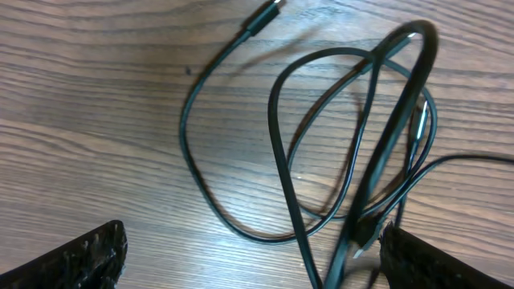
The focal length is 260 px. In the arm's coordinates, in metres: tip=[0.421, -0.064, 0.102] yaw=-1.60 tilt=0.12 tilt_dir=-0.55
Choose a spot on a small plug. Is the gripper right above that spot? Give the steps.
Small plug: at (366, 235)
Spot straight below the gripper: (248, 139)
Offset right in the picture: about 0.105 m
Offset up in the picture: about -0.091 m
Picture right, in the arm's axes = (cos(yaw), sin(yaw)) = (cos(-1.60), sin(-1.60)) = (-0.029, -1.000)
Picture up, in the arm's axes = (-sin(yaw), cos(yaw)) = (1.000, -0.029)
Move = offset right * picture right + offset up * picture up = 0.105 * (-0.029, -1.000) + (-0.091) * (1.000, -0.029) = (-0.094, -0.102) m
New position = tip + move = (0.421, -0.064) + (-0.094, -0.102) = (0.327, -0.166) m
Length of the move = sqrt((-0.094)^2 + (-0.102)^2) = 0.139 m
Lined up (within 0.02 m)? 0.139 >= 0.02, so no
